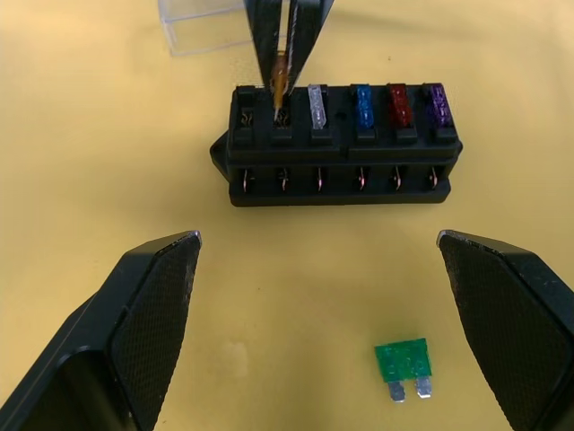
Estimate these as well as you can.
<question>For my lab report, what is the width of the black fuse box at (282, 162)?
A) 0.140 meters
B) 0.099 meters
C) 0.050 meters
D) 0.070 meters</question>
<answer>C</answer>
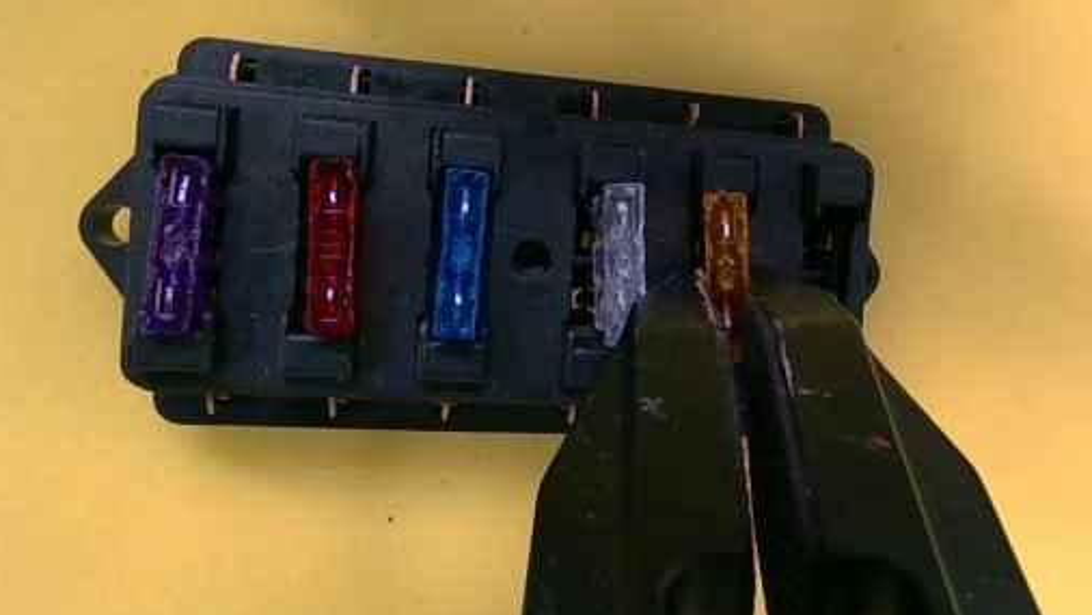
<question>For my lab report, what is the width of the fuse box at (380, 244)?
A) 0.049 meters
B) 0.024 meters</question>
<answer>A</answer>
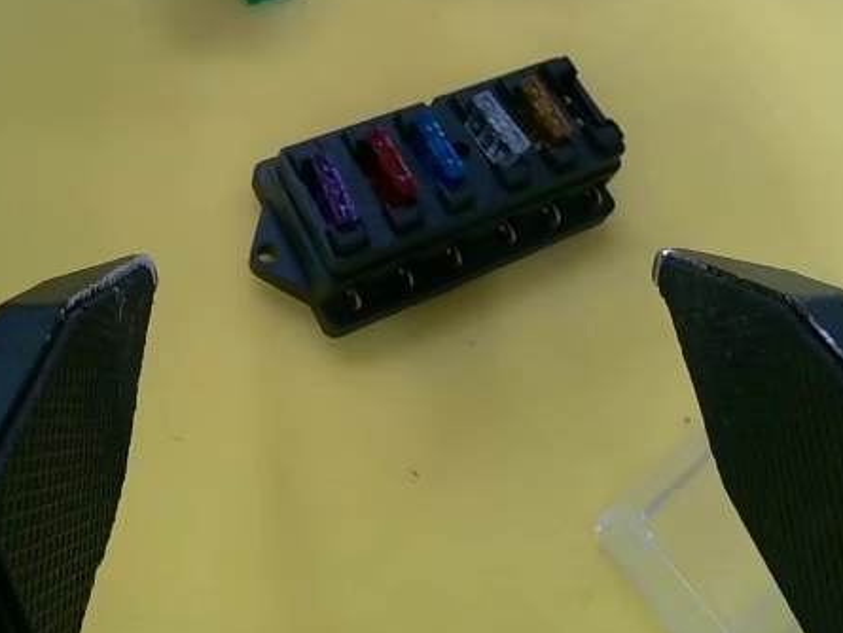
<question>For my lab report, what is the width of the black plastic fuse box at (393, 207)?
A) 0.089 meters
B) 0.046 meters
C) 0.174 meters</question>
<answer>B</answer>
